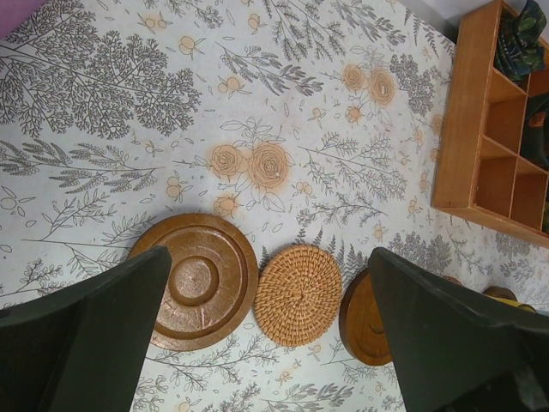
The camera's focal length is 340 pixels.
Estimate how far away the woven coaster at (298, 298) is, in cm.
31.7
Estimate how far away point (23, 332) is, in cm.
6.4
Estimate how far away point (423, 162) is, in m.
0.407
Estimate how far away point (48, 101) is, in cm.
22.3
